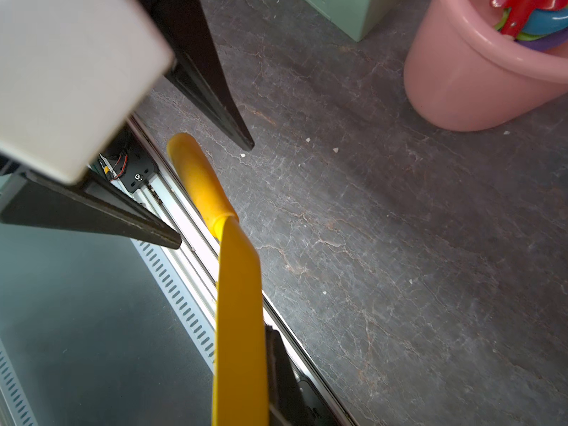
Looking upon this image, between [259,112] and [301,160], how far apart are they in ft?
0.374

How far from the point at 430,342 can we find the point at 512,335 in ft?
0.335

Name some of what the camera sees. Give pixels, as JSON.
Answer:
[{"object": "scoop", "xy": [240, 313]}]

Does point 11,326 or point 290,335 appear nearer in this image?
point 290,335

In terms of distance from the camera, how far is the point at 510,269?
0.368 metres

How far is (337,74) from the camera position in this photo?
417 millimetres

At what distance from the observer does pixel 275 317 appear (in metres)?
0.388

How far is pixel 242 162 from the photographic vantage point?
417 millimetres

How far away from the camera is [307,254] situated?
0.393 meters

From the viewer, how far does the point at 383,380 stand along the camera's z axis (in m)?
0.368

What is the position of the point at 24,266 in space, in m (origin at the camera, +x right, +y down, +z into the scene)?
(-0.538, 0.103, 0.442)

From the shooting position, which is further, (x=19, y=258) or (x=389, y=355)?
(x=19, y=258)

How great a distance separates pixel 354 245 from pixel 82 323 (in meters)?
0.512

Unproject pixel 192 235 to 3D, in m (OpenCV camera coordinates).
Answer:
(-0.166, 0.038, 0.415)

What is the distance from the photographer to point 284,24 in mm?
436

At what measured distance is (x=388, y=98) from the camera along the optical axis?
40.5 cm

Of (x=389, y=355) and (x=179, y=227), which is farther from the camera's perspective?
(x=179, y=227)

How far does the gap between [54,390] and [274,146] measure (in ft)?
1.929
